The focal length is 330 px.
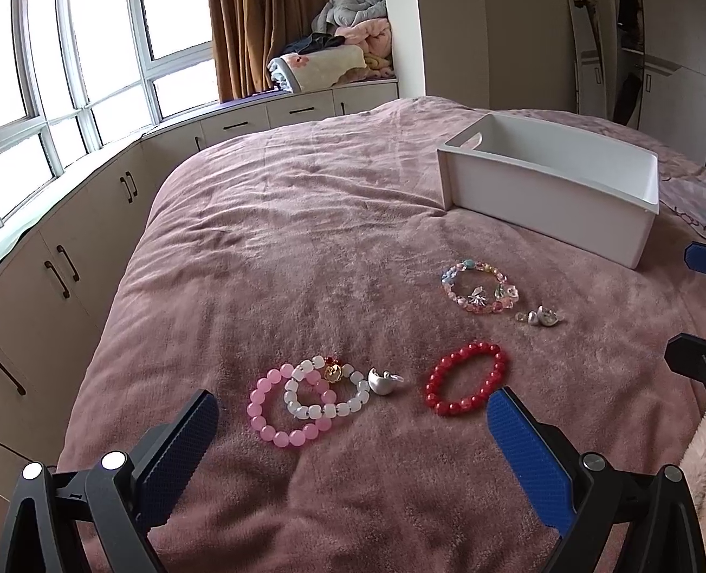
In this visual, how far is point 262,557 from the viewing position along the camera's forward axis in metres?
0.15

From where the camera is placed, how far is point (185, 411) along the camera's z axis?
88 mm

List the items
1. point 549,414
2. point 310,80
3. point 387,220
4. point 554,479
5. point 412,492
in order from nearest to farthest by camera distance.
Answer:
point 554,479
point 412,492
point 549,414
point 387,220
point 310,80

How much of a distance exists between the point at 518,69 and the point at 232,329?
2.05 metres

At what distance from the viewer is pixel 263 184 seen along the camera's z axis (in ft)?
1.84

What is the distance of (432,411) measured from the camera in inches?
9.07

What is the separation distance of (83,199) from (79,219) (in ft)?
0.28

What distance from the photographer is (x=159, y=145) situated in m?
1.44

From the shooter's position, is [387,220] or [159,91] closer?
[387,220]

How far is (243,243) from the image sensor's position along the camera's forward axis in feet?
1.37

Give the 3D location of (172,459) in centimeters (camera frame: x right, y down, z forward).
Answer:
(-4.9, 4.7, 7.2)

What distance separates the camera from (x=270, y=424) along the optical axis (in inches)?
9.18

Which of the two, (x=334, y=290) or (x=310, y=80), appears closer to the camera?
(x=334, y=290)

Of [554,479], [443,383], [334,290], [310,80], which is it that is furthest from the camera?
[310,80]

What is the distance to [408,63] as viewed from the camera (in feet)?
4.60

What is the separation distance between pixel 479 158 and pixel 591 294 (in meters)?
0.21

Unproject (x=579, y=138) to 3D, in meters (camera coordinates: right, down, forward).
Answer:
(0.336, -0.223, 0.374)

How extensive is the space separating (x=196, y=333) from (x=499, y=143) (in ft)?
1.73

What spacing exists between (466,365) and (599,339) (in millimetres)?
140

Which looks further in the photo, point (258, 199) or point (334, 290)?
point (258, 199)

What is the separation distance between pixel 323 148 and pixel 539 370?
0.60 m

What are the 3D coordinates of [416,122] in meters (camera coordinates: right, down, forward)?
(0.149, -0.386, 0.706)

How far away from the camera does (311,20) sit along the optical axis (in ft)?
5.39
